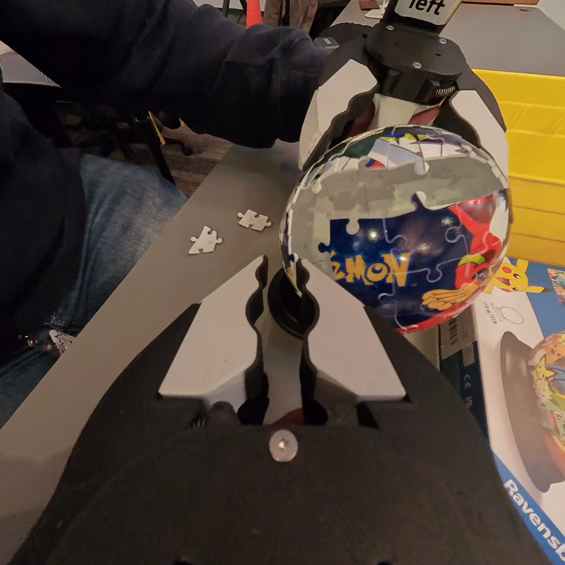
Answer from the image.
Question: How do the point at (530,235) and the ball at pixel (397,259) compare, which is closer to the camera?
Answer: the ball at pixel (397,259)

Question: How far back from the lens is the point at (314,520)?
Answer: 4.0 centimeters

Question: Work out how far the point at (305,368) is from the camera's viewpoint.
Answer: 8.0 centimeters

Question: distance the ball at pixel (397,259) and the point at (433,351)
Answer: 13.1 centimeters

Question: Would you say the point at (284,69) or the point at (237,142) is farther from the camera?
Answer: the point at (237,142)

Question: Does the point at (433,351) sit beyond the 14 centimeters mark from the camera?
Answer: yes

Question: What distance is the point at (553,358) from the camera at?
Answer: 14.5 centimeters

